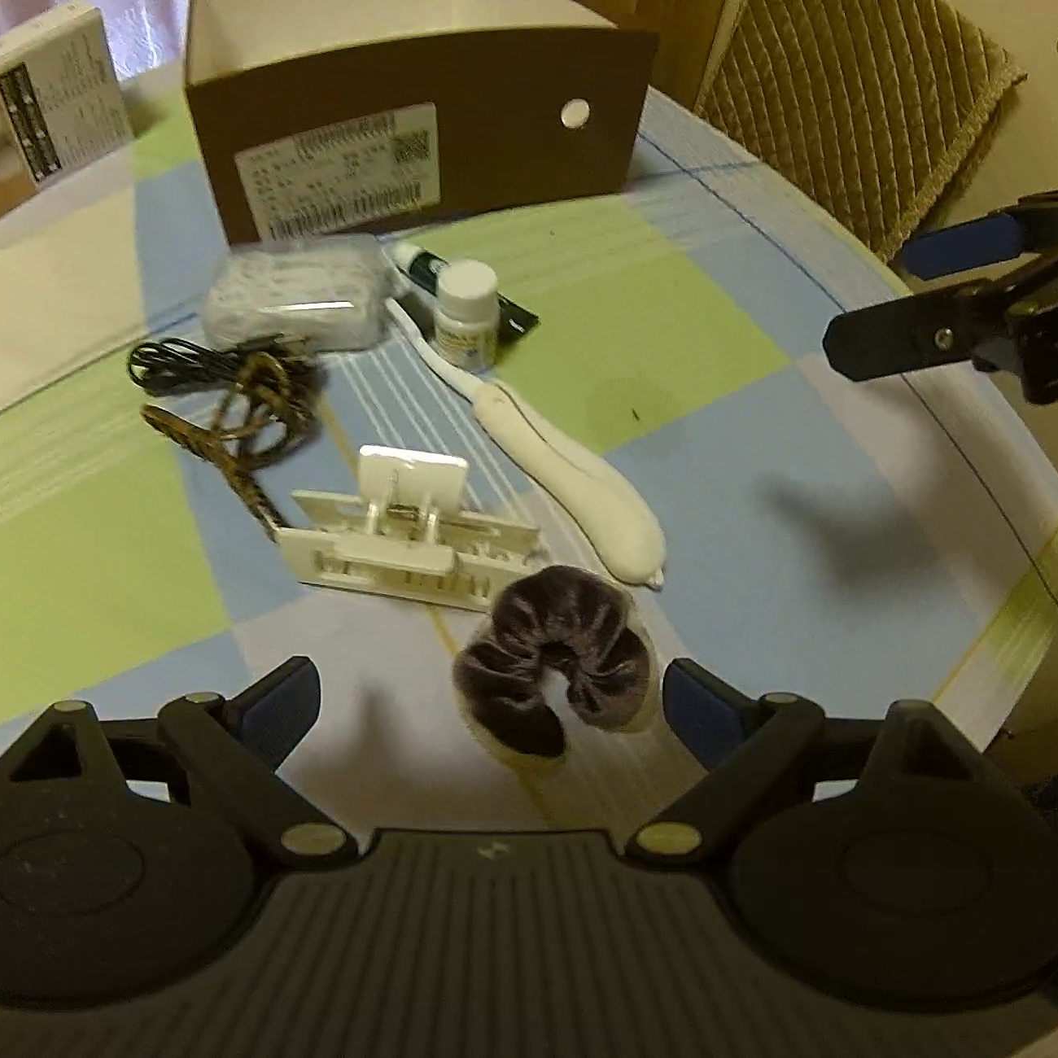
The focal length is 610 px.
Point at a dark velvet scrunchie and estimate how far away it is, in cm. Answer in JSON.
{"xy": [560, 618], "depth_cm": 17.5}
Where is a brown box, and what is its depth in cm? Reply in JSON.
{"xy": [334, 115], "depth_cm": 23.4}
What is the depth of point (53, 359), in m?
0.264
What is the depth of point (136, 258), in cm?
30.0
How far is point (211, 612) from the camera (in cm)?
21.2
